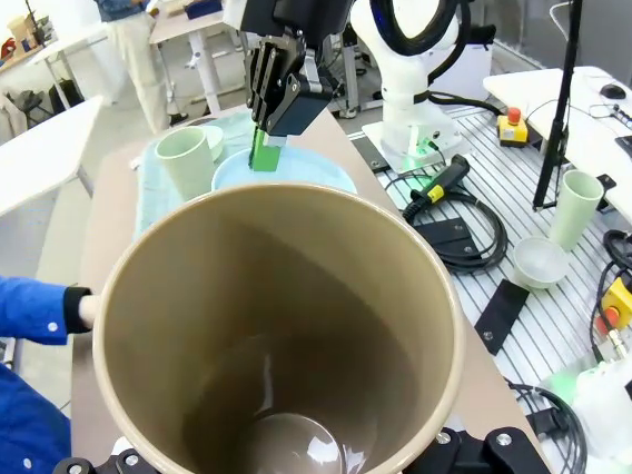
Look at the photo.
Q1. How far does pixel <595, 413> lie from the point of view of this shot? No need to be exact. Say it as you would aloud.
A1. four hundred thirty-nine millimetres

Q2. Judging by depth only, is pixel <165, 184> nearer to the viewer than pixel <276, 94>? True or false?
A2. false

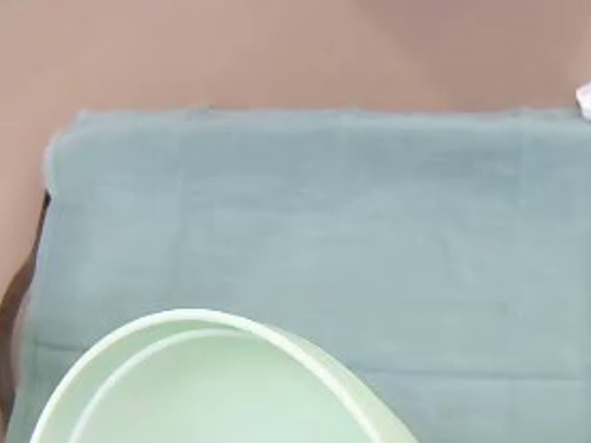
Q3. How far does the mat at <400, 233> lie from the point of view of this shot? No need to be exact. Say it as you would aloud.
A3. four hundred sixty-two millimetres

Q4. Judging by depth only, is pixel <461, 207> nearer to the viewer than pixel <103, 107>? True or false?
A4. true

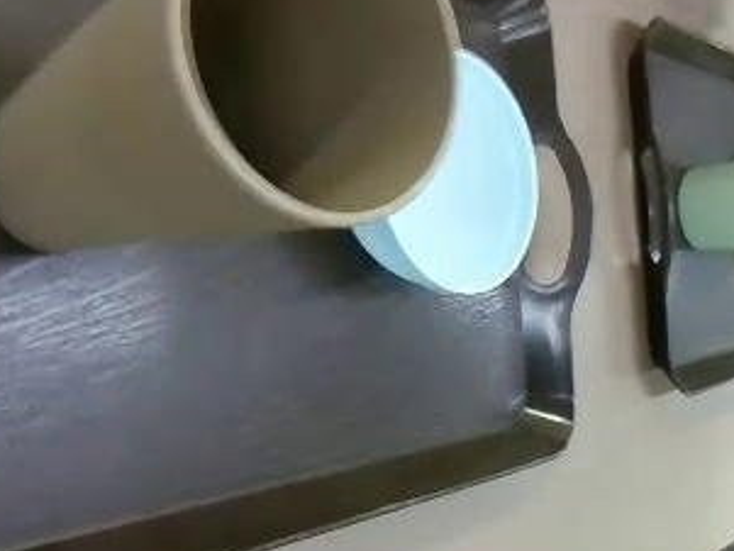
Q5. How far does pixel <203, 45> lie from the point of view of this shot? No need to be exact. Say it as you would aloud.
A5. two hundred eighty millimetres

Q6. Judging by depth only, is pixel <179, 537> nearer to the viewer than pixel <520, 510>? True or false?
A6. true

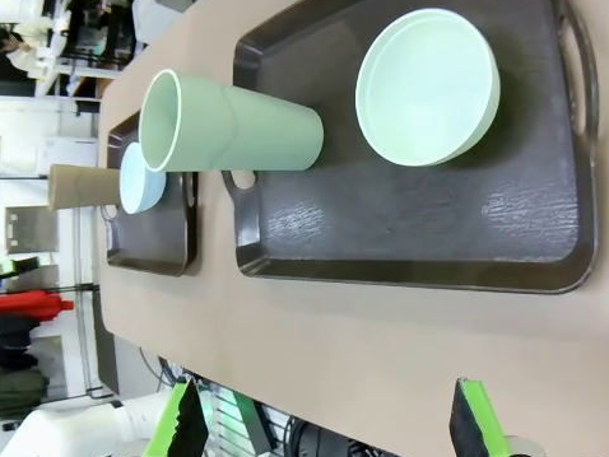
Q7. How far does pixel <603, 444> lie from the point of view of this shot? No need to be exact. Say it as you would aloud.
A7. two hundred forty-six millimetres

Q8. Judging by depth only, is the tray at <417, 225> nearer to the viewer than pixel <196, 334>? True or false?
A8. true

